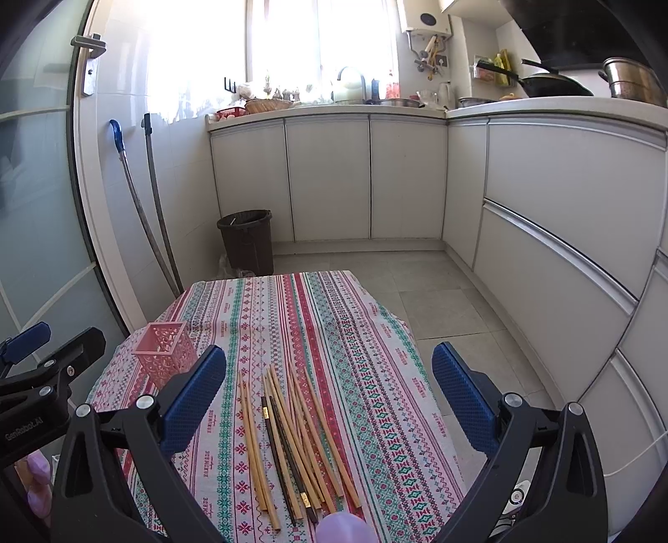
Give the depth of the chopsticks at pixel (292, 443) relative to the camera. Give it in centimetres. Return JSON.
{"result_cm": 27.5}
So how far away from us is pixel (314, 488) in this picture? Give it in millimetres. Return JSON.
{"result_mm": 222}
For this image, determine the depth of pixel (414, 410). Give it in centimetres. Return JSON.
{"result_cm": 31.2}
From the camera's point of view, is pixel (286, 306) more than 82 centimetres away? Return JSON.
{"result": false}
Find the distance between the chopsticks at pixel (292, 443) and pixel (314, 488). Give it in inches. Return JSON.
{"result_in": 2.7}
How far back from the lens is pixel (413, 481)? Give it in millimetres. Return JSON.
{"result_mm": 218}
